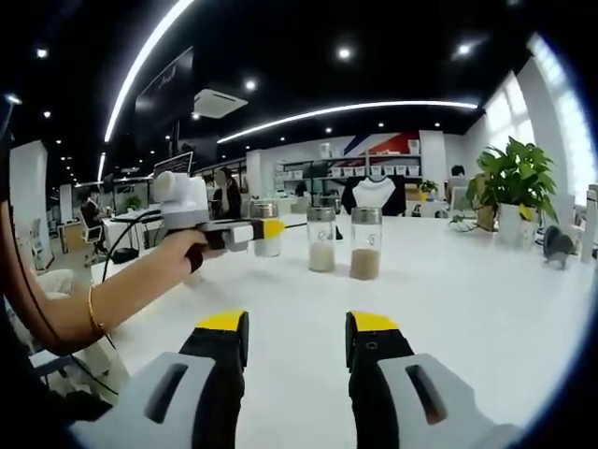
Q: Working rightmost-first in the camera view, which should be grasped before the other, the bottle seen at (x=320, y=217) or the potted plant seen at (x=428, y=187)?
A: The potted plant.
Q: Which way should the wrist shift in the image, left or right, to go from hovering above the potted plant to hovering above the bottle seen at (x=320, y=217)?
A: Left.
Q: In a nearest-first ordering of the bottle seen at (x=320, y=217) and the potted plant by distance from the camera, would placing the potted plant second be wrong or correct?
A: Correct.
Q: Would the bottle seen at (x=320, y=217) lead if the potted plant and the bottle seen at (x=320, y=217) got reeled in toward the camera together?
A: Yes.
